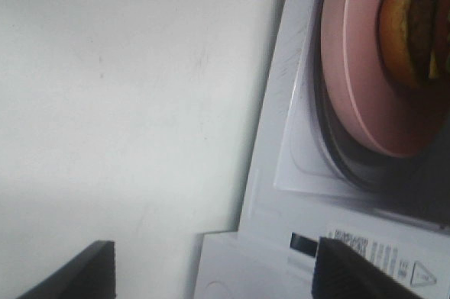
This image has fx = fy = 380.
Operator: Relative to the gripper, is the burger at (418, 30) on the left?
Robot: No
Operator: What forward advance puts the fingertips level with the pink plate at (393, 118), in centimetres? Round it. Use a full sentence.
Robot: The along-axis distance from the fingertips to the pink plate at (393, 118) works out to 22 centimetres.
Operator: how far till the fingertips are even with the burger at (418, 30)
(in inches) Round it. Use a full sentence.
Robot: The burger at (418, 30) lies ahead of the gripper tips, along the gripper axis, by 9 inches.
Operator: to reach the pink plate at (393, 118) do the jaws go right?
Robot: Yes
